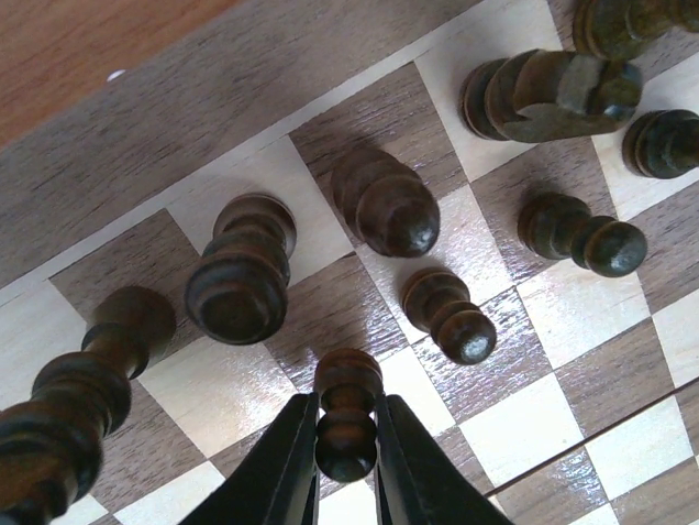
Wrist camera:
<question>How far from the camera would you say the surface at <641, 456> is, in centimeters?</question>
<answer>13.3</answer>
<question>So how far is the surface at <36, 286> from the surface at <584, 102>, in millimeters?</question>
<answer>110</answer>
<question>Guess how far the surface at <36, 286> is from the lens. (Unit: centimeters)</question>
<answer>9.3</answer>
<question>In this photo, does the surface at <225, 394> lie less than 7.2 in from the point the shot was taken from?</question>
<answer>yes</answer>
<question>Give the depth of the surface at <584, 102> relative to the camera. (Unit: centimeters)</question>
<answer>6.1</answer>
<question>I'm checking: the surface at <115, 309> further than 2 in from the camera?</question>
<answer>yes</answer>
